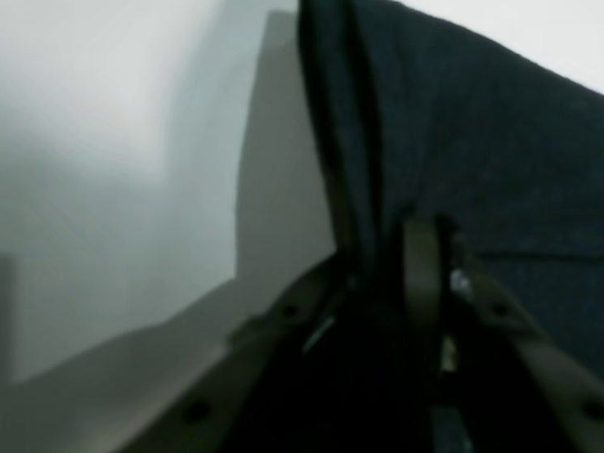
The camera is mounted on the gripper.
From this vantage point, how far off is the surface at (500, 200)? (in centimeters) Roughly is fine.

~12 cm

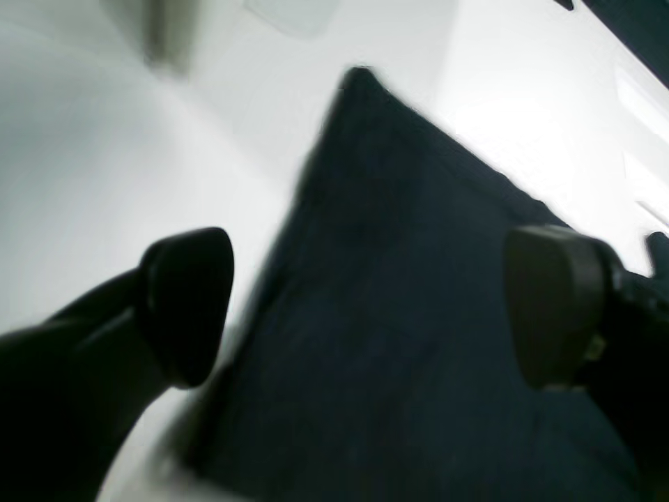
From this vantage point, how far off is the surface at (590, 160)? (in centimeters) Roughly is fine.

~53 cm

